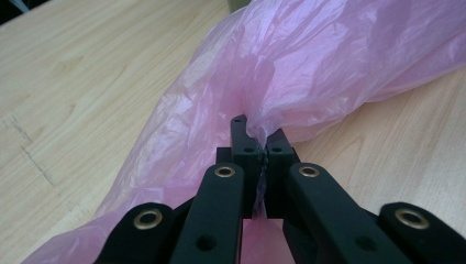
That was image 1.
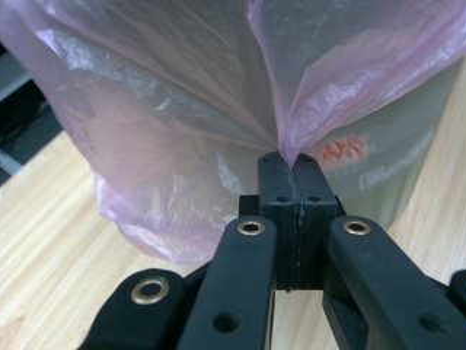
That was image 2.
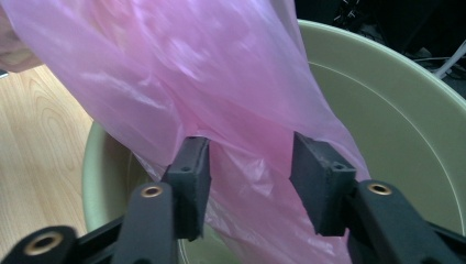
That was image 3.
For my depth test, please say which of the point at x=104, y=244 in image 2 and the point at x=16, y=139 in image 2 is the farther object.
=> point at x=16, y=139 in image 2
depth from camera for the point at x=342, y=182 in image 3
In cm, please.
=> 6.9
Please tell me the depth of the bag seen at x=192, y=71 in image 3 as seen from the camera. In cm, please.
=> 9.1
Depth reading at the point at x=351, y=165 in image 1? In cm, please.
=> 16.2
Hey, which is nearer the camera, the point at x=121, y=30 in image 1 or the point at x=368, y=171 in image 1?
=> point at x=368, y=171 in image 1
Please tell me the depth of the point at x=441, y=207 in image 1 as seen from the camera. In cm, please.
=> 14.0
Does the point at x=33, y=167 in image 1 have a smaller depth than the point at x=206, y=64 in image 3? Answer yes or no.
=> No.
